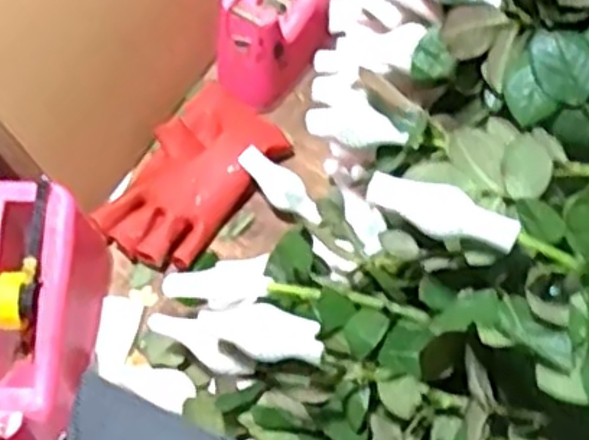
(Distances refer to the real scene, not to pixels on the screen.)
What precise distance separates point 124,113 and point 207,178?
0.332 ft

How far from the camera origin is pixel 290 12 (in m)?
0.746

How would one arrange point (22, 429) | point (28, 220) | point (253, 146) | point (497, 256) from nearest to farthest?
point (497, 256)
point (22, 429)
point (28, 220)
point (253, 146)

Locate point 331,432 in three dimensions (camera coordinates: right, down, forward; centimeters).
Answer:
(2.4, 13.9, 56.3)

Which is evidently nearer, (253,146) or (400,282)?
(400,282)

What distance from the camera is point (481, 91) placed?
1.831 feet

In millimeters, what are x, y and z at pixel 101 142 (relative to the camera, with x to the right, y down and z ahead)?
(-166, -67, 760)

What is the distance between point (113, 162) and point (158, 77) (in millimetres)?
86

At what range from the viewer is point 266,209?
738 millimetres

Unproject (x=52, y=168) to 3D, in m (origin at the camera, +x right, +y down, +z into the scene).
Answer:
(-0.202, -0.043, 0.739)

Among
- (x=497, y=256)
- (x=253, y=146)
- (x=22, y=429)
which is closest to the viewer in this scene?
(x=497, y=256)

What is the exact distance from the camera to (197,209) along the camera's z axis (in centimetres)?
70.9

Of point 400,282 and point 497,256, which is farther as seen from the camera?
point 400,282

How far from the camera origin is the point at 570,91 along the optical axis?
0.524 meters

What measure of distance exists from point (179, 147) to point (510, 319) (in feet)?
1.103

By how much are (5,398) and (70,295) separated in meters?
0.090

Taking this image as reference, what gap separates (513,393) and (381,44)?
244 mm

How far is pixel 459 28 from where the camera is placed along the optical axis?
0.513m

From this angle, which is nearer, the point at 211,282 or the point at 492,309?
the point at 492,309

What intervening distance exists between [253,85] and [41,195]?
0.225m

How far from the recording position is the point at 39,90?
27.09 inches

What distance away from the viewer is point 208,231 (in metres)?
0.715

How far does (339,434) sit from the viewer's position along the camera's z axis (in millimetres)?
561
